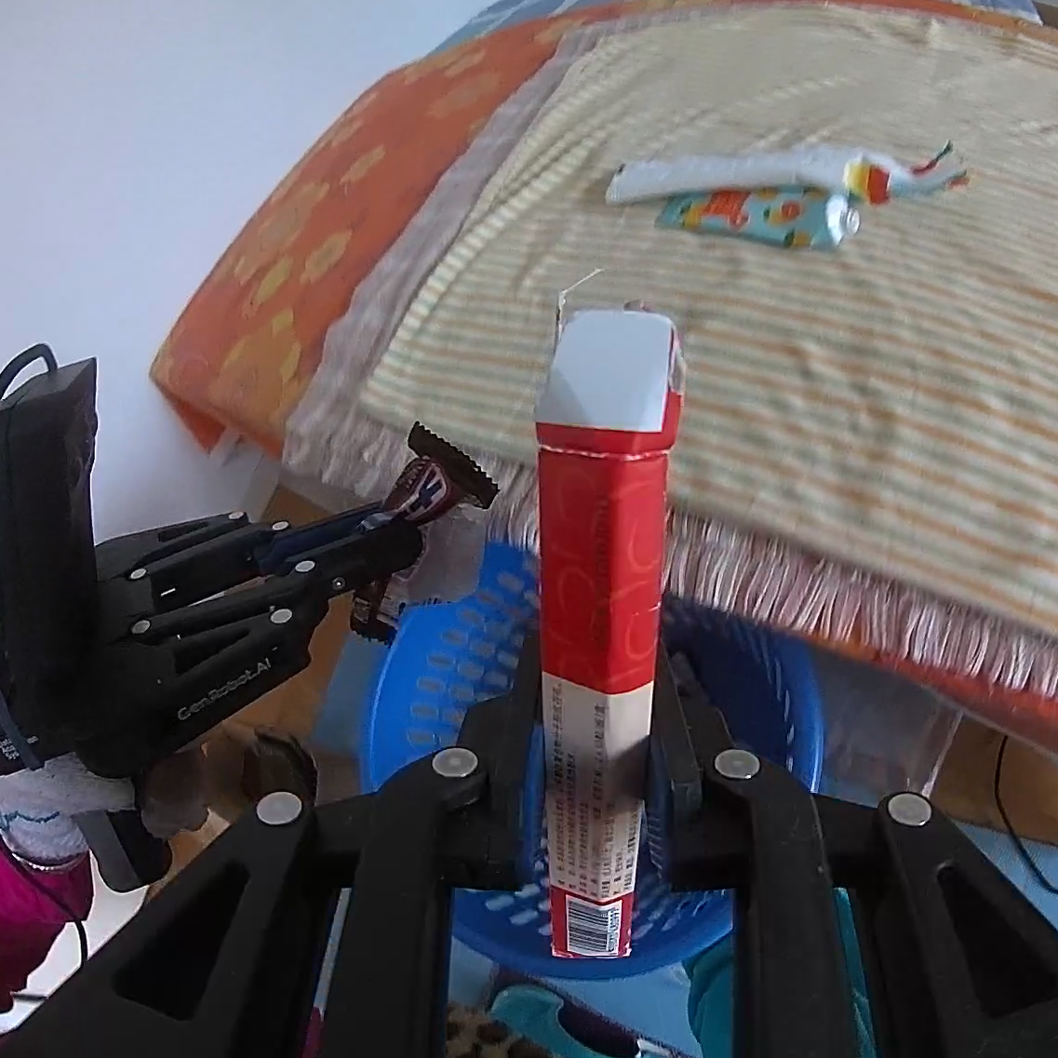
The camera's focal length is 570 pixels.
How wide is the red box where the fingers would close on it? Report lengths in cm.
1.9 cm
